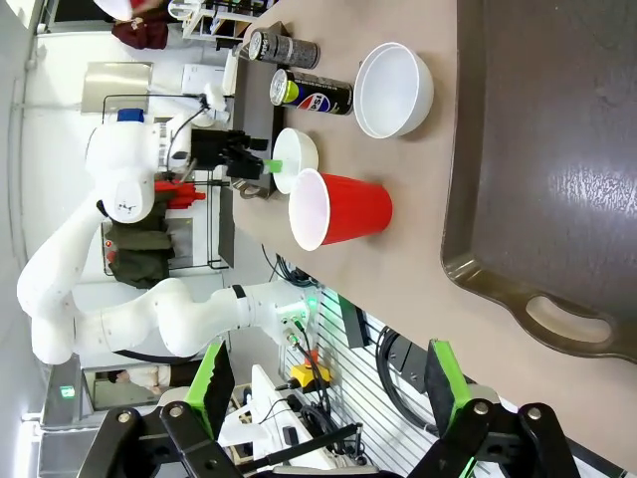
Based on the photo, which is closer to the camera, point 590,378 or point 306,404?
point 590,378

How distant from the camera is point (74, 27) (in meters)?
3.221

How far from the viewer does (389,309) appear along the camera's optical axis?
47.5 centimetres

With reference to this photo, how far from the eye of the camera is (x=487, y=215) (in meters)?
0.331

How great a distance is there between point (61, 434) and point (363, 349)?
12.111 ft

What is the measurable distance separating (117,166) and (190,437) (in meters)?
0.559

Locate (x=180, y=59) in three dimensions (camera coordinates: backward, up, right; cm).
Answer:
(-390.1, 235.7, -175.2)

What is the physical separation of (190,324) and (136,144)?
18.12 inches

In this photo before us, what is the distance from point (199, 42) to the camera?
3.938 m

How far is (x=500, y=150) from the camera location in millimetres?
309

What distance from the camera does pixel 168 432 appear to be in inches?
3.52

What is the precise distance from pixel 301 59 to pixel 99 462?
0.626m

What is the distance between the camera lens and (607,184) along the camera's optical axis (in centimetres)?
21.9

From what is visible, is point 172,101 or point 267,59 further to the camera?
point 172,101

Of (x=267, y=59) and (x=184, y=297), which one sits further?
(x=184, y=297)

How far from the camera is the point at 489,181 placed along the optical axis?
325mm

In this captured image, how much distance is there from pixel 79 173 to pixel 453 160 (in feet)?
15.146

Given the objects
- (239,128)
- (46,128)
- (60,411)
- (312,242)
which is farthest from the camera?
(46,128)

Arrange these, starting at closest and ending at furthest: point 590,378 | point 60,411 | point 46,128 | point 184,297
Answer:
point 590,378 < point 184,297 < point 60,411 < point 46,128

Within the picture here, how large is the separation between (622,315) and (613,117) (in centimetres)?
15.9

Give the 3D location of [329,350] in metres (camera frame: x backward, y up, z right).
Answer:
(-0.898, -0.266, 0.027)

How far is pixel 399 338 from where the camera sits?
0.652 metres

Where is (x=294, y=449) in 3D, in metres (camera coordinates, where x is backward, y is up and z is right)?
(-0.591, -0.374, -0.047)
